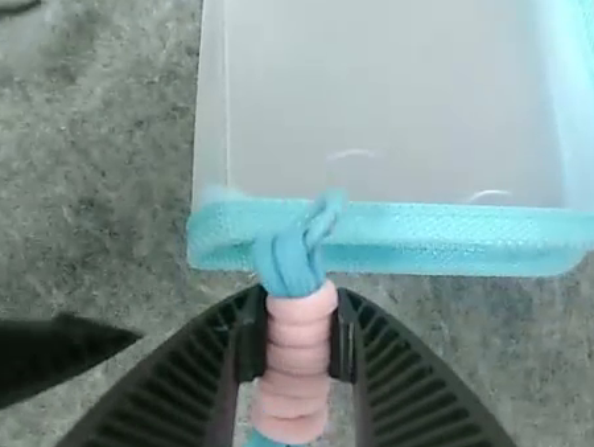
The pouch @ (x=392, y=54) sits 235 mm from the camera.
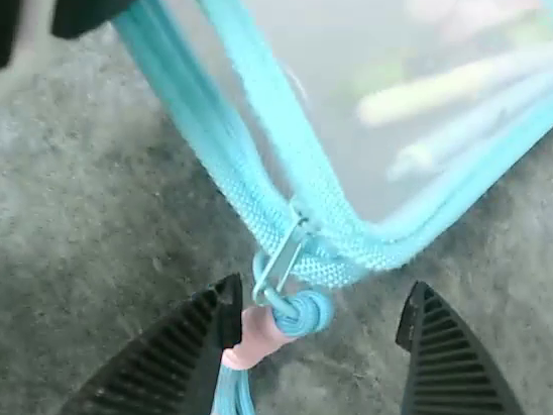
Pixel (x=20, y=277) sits 189 mm from the camera.
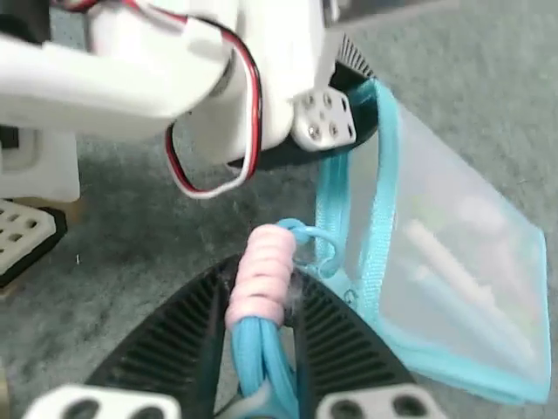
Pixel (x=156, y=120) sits 107 mm from the camera.
